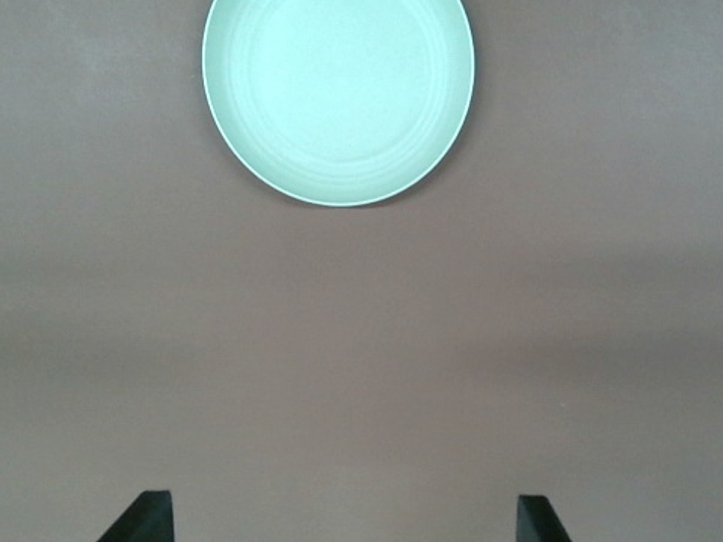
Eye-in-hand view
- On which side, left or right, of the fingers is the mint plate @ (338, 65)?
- Left.
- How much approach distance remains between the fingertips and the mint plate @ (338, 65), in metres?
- 0.369m.
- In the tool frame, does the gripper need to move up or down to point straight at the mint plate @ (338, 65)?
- Up.
